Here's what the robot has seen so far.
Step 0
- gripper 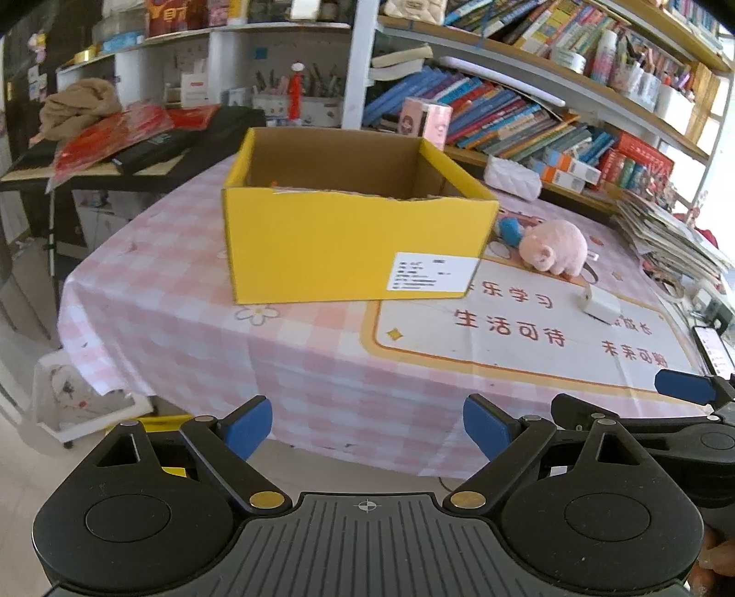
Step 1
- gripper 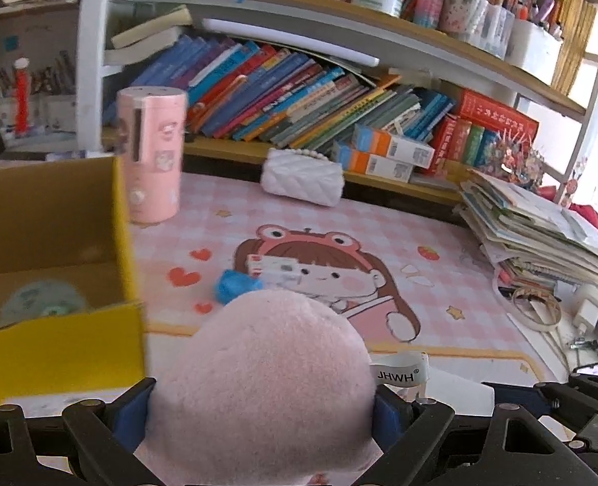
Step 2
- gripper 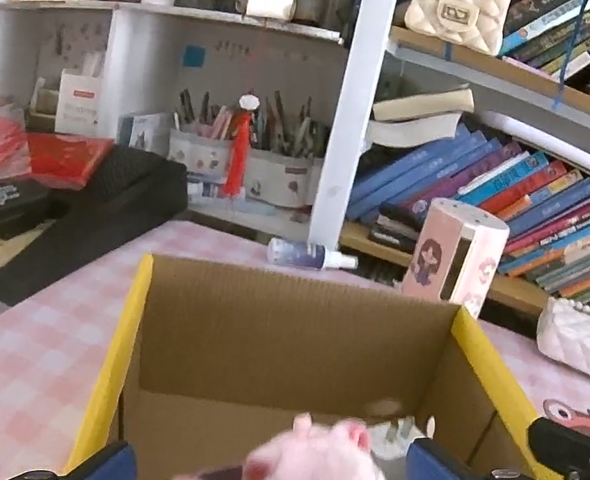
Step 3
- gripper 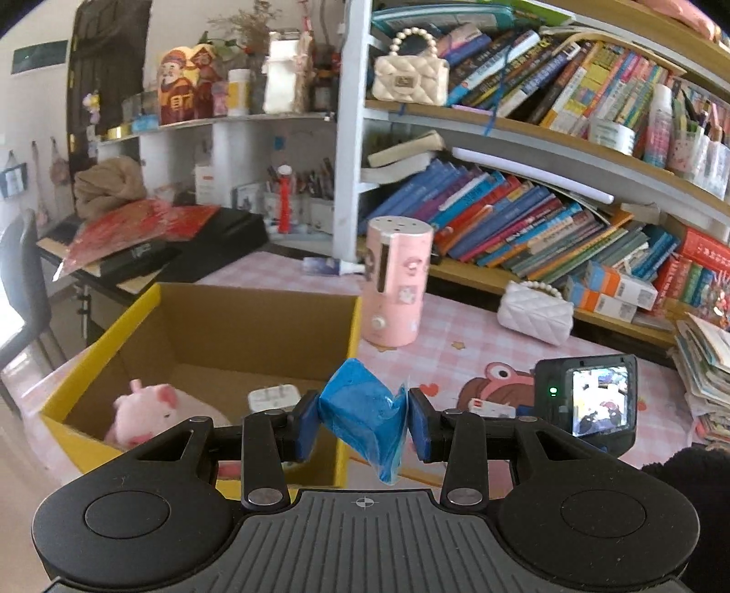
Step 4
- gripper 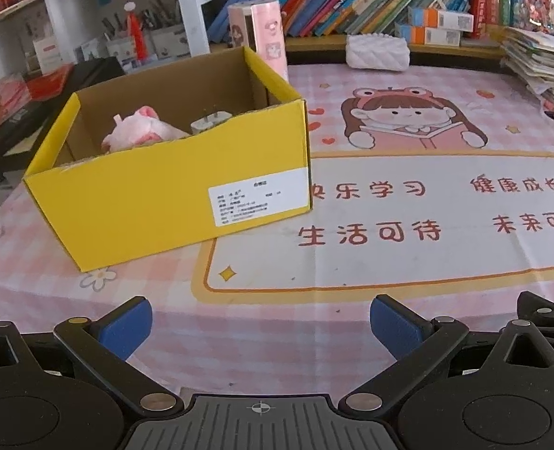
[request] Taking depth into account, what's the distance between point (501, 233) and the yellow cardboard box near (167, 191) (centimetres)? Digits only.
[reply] 30.9
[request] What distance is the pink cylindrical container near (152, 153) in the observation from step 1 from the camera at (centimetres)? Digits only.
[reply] 40.5
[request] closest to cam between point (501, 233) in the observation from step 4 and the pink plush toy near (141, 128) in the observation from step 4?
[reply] pink plush toy near (141, 128) in the observation from step 4
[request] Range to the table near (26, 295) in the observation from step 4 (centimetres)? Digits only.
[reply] 29.8
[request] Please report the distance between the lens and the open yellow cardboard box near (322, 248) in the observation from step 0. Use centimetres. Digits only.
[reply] 28.0
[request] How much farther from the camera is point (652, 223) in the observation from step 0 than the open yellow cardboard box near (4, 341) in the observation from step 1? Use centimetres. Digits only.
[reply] 37.3
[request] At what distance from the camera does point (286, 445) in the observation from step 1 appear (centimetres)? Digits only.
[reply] 10.2
